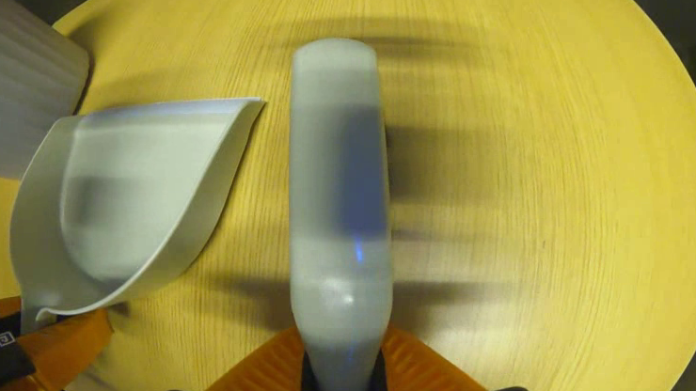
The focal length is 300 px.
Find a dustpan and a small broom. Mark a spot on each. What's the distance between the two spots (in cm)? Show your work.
Dustpan: at (135, 191), depth ≈ 17.8 cm
Small broom: at (338, 173), depth ≈ 10.3 cm
Difference across the image ≈ 14.1 cm
Depth difference = 17.8 − 10.3 = 7.5 cm
Straight-line distance = √(difference across the image² + depth difference²) = √(14.1² + 7.5²) = 16.0 cm
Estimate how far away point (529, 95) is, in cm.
14.8
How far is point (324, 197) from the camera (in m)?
0.103
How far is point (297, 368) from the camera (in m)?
0.094
